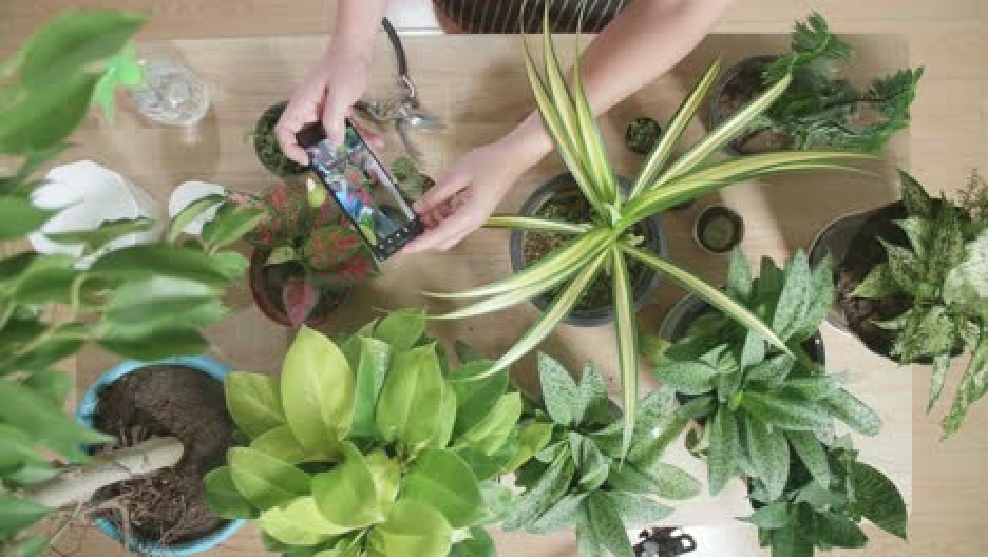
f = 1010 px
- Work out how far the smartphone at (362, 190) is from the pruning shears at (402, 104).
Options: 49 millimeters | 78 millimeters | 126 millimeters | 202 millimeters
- 126 millimeters
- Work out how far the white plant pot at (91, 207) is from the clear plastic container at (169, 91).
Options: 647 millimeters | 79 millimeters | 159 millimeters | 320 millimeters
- 159 millimeters
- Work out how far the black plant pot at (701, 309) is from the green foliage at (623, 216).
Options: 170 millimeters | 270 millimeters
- 170 millimeters
